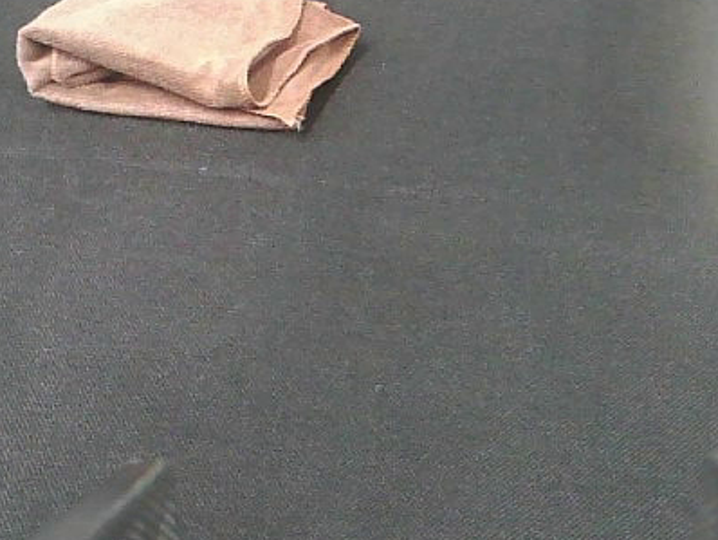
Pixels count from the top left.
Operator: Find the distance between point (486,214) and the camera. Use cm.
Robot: 48.0 cm.
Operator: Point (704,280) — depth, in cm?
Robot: 43.8 cm.
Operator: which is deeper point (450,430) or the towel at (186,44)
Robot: The towel at (186,44).
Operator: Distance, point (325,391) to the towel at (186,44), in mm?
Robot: 237 mm.
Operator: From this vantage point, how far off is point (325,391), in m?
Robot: 0.417 m.
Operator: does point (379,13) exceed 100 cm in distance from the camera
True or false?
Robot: False.
